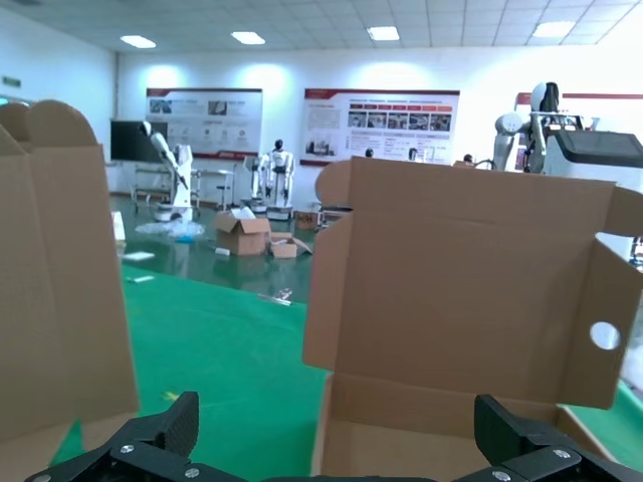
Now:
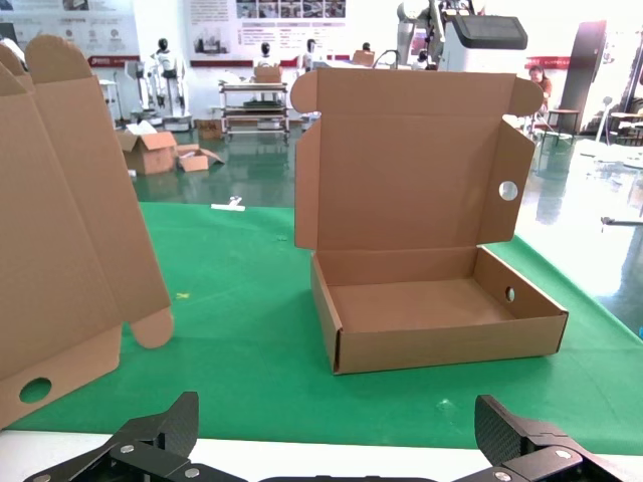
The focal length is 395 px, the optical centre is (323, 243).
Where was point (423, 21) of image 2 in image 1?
[523, 135]
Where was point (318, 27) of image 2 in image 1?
[422, 138]
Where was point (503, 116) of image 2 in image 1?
[597, 235]
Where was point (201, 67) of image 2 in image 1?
[308, 166]
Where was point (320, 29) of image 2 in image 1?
[424, 140]
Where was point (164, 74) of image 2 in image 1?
[275, 169]
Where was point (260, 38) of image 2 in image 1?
[366, 145]
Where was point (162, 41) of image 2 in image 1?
[278, 142]
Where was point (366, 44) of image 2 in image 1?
[468, 156]
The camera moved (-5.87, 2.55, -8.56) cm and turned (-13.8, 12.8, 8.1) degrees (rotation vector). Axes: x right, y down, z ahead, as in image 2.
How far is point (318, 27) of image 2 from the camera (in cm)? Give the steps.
In image 1: (422, 138)
Lens distortion: small
With the camera's turn undone = (422, 138) rotated by (13.8, -12.8, -8.1) degrees = (313, 23)
Disparity in x = 313 - 318 = -5 px, too small to triangulate
Depth by eye ≈ 473.8 cm
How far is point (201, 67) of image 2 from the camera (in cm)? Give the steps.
In image 1: (308, 166)
Lens distortion: small
With the camera's turn undone = (308, 166) rotated by (13.8, -12.8, -8.1) degrees = (193, 65)
Disparity in x = 193 - 201 = -8 px, too small to triangulate
Depth by eye ≈ 483.5 cm
